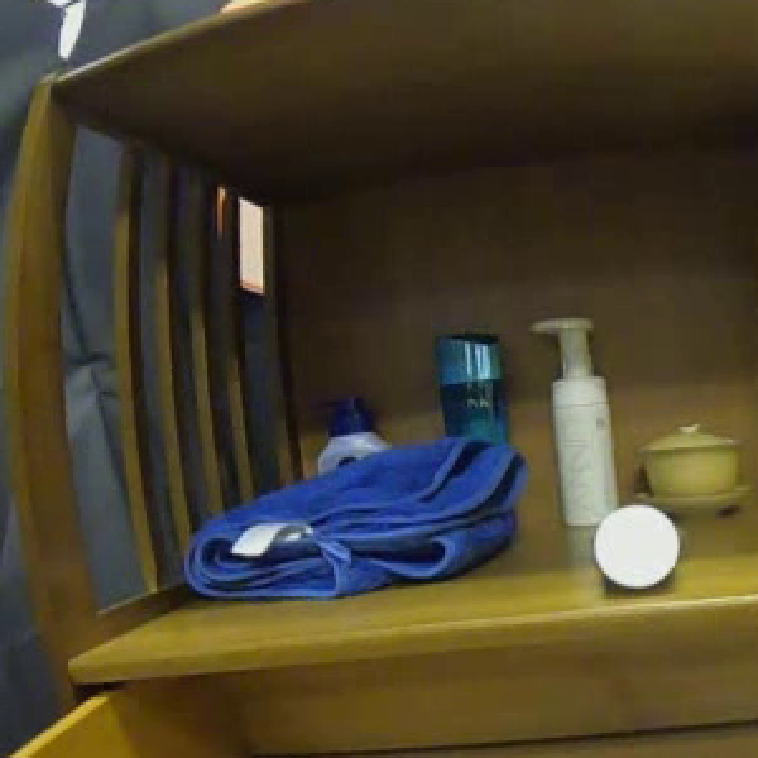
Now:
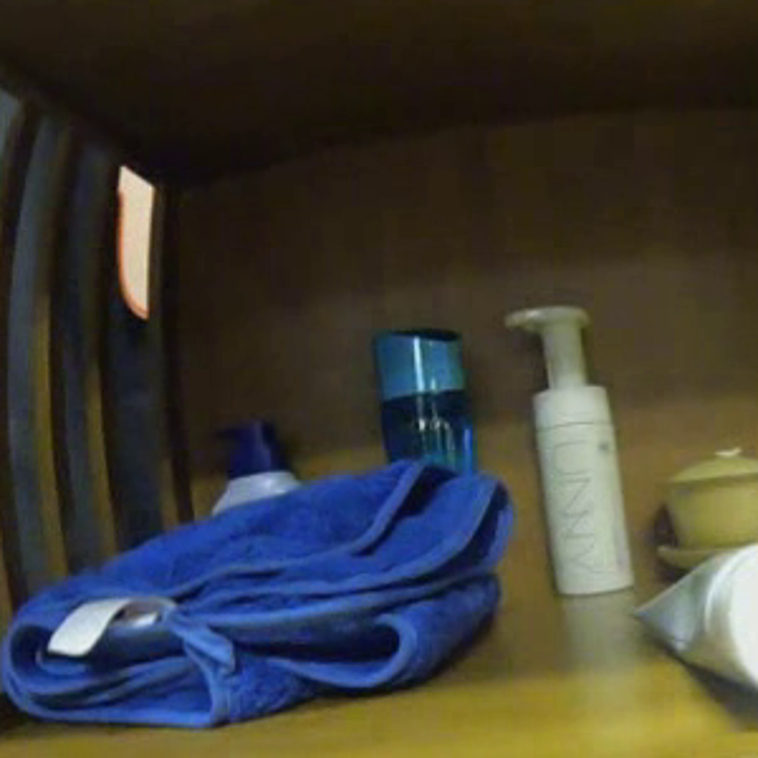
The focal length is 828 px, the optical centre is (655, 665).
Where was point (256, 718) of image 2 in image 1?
[359, 593]
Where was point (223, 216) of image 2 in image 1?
[316, 231]
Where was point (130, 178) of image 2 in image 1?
[245, 205]
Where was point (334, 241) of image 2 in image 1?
[407, 257]
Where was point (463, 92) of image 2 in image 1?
[502, 145]
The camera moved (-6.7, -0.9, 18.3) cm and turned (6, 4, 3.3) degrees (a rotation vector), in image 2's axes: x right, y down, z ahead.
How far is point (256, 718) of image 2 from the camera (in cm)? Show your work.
Same point in image 1: (359, 593)
Lens distortion: too large to triangulate
Depth ≈ 23.1 cm
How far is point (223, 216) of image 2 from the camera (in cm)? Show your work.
Same point in image 1: (316, 231)
Lens distortion: too large to triangulate
Depth ≈ 41.4 cm
